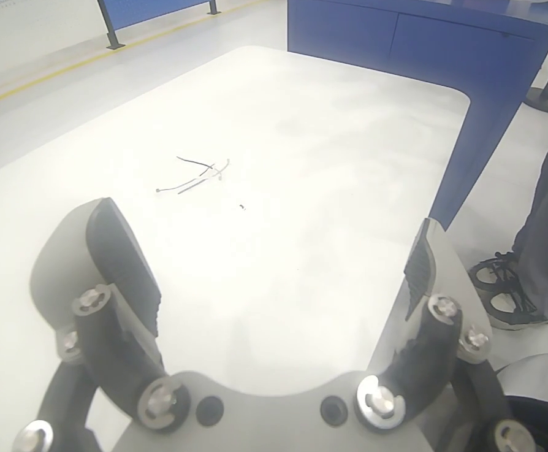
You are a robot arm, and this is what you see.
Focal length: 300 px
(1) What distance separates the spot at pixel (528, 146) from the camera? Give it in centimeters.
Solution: 159.2 centimeters
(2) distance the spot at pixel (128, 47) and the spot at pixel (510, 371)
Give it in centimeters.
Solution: 360.9 centimeters
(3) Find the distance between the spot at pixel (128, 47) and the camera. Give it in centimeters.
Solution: 279.0 centimeters
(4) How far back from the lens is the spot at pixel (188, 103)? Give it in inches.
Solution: 22.6 inches
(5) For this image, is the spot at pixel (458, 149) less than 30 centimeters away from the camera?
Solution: No
